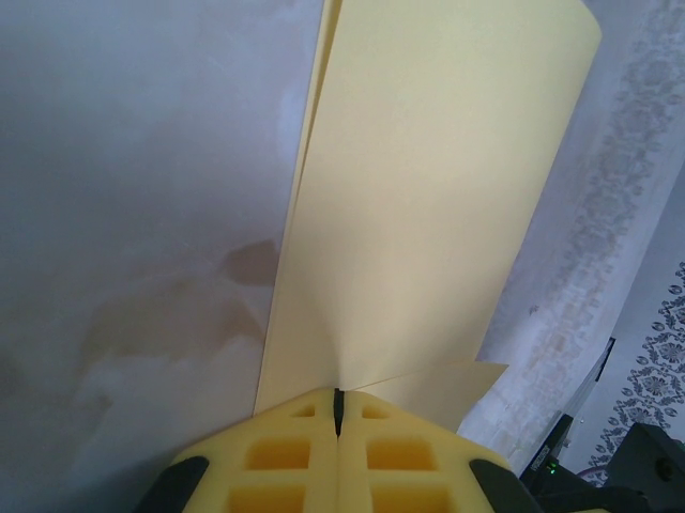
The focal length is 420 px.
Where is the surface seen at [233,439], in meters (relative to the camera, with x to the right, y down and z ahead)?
(-0.017, 0.030, 0.069)

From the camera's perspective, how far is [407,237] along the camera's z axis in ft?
0.312

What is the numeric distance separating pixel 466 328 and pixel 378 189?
8.0 cm

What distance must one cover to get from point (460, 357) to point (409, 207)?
0.261 feet

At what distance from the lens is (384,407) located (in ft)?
0.268

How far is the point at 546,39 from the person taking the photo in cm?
11.1

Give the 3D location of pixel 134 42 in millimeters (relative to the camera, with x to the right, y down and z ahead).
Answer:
(-21, -23, 43)

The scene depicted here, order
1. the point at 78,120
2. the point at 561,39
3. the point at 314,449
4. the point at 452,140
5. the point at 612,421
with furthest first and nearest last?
the point at 612,421
the point at 561,39
the point at 452,140
the point at 314,449
the point at 78,120

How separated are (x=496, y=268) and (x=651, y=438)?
7.4 centimetres

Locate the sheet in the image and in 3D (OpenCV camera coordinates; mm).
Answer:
(428, 192), at (21, -15, 95)

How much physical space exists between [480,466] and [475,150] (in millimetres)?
73

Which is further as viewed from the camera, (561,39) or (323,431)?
(561,39)

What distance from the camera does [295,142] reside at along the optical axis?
6.3cm

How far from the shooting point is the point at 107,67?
1.67 inches

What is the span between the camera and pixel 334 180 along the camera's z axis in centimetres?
7.2

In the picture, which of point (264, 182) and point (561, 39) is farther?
point (561, 39)

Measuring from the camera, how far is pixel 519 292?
0.175 metres

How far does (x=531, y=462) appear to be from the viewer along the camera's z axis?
418mm
